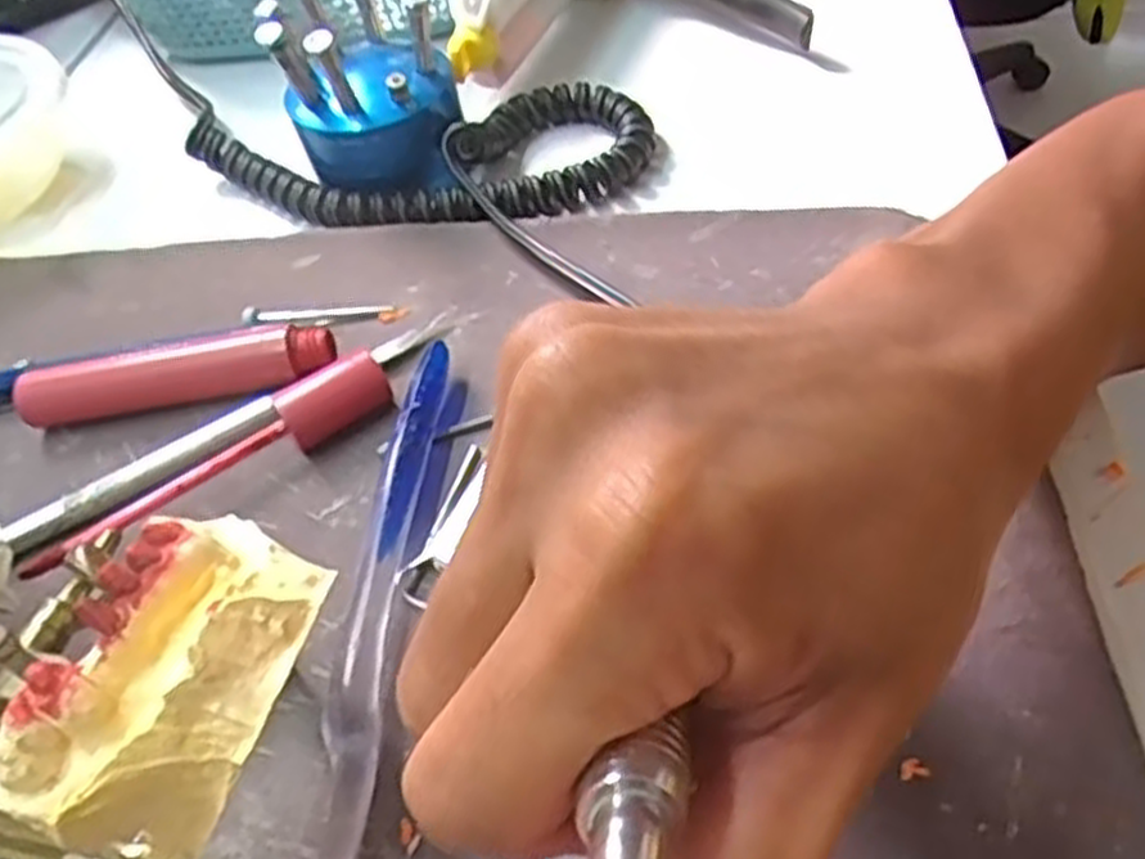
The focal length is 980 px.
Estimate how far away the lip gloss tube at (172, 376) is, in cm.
29.1
